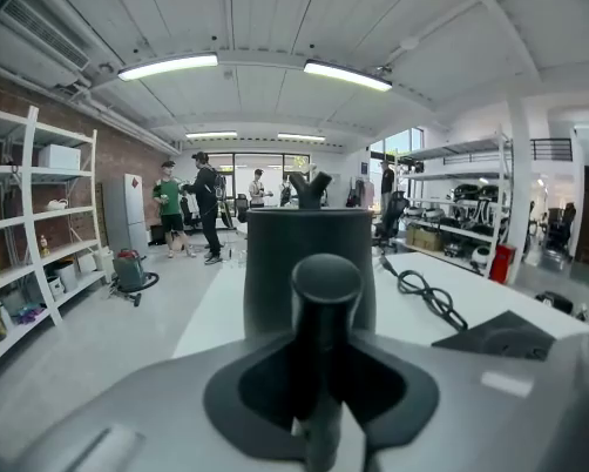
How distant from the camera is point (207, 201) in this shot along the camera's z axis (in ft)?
8.224

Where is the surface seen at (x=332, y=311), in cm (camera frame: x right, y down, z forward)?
(1.5, 3.0, 6.5)

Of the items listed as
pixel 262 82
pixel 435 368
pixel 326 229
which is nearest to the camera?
pixel 435 368

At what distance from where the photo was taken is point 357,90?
2.391 metres

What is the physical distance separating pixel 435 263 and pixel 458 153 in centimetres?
306.0

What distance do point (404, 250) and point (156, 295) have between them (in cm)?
379.6

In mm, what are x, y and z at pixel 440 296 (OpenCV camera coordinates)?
(252, 106, 239)

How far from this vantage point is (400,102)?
246.4cm

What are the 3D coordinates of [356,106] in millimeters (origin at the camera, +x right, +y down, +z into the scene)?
(1143, -2561, 2901)

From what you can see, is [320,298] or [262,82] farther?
[262,82]

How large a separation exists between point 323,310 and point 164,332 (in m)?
1.736

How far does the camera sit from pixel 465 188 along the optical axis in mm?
1699

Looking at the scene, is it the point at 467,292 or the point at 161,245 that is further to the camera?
the point at 161,245

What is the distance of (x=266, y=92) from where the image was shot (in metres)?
2.587

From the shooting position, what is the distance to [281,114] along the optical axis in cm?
343.4

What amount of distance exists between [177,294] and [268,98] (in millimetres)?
3389

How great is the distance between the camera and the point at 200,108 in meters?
2.889

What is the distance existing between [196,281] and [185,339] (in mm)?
2263

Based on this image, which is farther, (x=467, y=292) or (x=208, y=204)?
(x=208, y=204)

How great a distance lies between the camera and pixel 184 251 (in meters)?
3.281

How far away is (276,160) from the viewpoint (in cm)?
484.4

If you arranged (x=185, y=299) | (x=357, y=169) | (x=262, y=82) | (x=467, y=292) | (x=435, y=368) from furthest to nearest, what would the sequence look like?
(x=357, y=169), (x=262, y=82), (x=185, y=299), (x=467, y=292), (x=435, y=368)

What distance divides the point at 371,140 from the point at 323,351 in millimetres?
5145
